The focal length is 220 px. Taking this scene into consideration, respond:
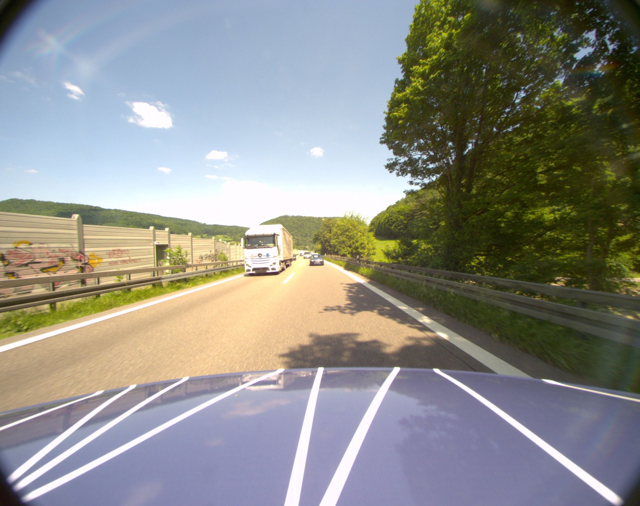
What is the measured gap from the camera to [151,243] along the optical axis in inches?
495

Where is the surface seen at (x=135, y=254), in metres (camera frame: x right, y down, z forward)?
(-9.49, -0.08, 11.45)

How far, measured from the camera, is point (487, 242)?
14.2 metres

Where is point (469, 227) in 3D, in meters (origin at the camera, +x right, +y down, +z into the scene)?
(8.83, -1.66, 13.43)

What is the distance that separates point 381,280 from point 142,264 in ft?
40.6

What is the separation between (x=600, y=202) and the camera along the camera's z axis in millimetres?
5166

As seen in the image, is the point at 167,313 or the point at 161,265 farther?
the point at 161,265

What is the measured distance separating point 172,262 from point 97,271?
4.99 meters

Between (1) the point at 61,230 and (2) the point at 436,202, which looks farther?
(2) the point at 436,202

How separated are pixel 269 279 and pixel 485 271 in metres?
12.9

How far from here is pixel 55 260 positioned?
7.97 metres

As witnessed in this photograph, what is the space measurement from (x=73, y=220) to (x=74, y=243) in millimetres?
870

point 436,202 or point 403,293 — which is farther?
point 436,202

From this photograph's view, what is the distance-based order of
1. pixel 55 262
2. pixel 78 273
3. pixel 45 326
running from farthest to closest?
pixel 78 273, pixel 55 262, pixel 45 326

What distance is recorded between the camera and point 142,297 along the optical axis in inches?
348

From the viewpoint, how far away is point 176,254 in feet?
42.1

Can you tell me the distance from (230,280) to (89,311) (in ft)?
27.6

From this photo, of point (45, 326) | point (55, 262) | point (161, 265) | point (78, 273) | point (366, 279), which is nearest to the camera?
point (45, 326)

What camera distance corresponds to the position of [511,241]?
1337 cm

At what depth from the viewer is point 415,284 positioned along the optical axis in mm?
7222

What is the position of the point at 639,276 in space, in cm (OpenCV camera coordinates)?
(5475, 351, 3863)

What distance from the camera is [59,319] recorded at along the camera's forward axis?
6.10 metres

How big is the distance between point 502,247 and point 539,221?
249cm
